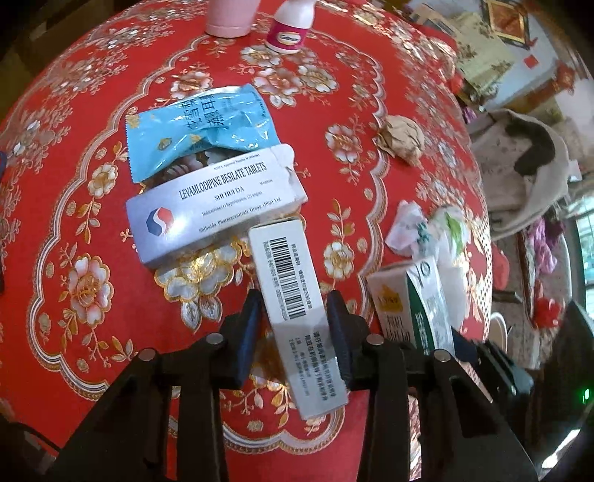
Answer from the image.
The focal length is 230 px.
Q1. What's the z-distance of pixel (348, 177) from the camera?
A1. about 19.6 cm

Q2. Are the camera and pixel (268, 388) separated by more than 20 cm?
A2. no

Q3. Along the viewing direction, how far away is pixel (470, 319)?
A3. about 21.8 cm

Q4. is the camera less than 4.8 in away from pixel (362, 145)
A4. no

